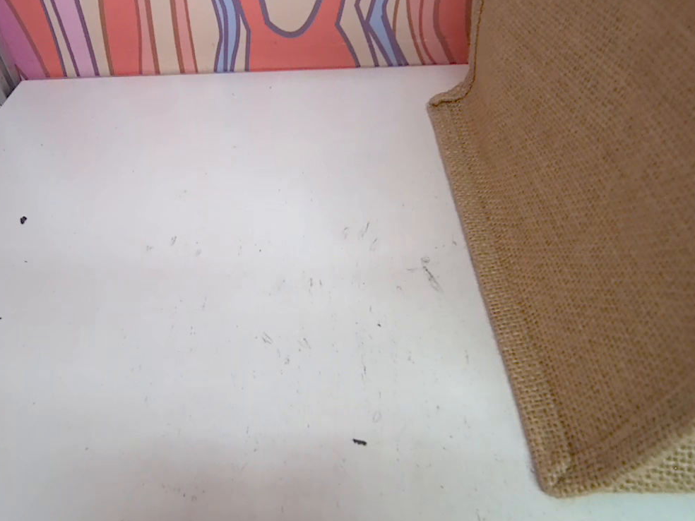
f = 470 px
Where along the depth axis is point (444, 186), counting from the camera? Tell me briefly. It's about 29 cm away.
Where along the depth axis is point (171, 150), counting from the camera? Tell me briefly. It's about 31 cm away.
Where along the depth axis is point (256, 265), counting from the camera? Tell me briefly. It's about 24 cm away.
Where along the depth axis is point (208, 448), counting from the camera? Tell me briefly. It's about 17 cm away.
Where along the depth axis is point (551, 485), counting from the camera? Tell me briefly. It's about 17 cm away.
Where along the depth axis is point (491, 237), counting from the camera? Tell me briefly. It's about 26 cm away.
From the camera, how far is point (600, 96)? Tell me briefly. Approximately 20 cm.
what is distance between point (600, 96) and point (491, 237)
Tell me briefly. Just about 8 cm.
